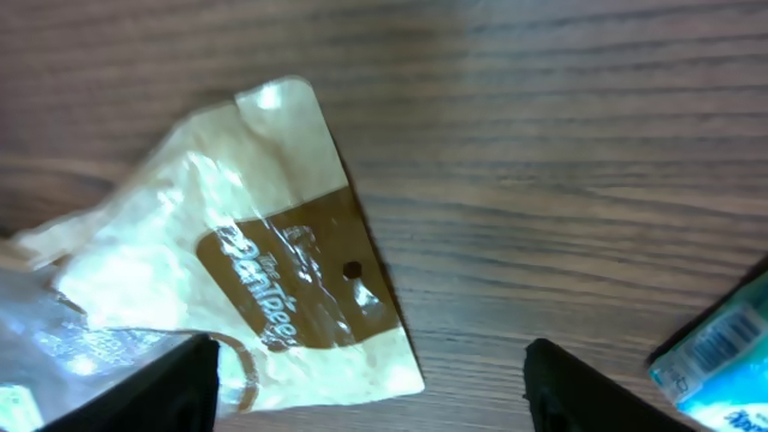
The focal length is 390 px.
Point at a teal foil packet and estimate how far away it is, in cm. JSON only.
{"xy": [711, 372], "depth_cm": 15.5}
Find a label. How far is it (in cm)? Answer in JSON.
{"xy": [279, 259], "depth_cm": 15.7}
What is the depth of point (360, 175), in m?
0.153
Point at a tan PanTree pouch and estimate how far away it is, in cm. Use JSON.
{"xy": [222, 250], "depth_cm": 15.1}
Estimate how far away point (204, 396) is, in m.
0.087
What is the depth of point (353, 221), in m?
0.160
